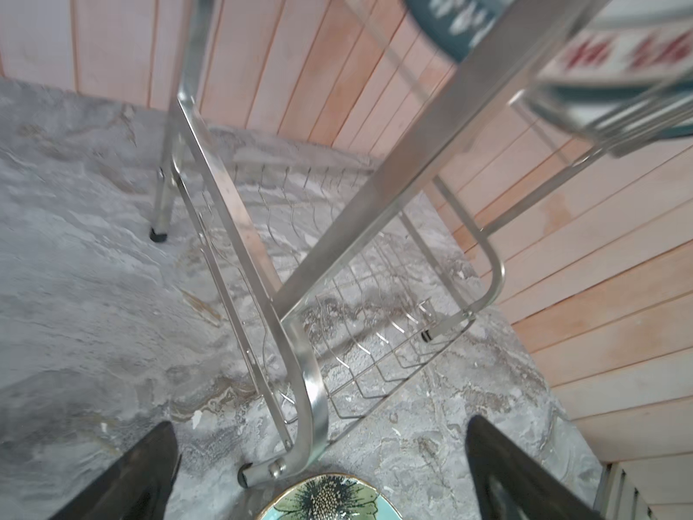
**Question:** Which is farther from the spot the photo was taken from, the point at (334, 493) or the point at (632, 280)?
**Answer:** the point at (632, 280)

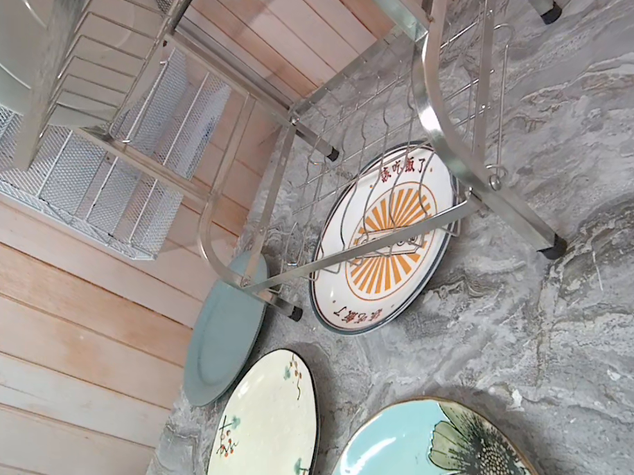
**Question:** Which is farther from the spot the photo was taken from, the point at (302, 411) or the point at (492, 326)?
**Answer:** the point at (302, 411)

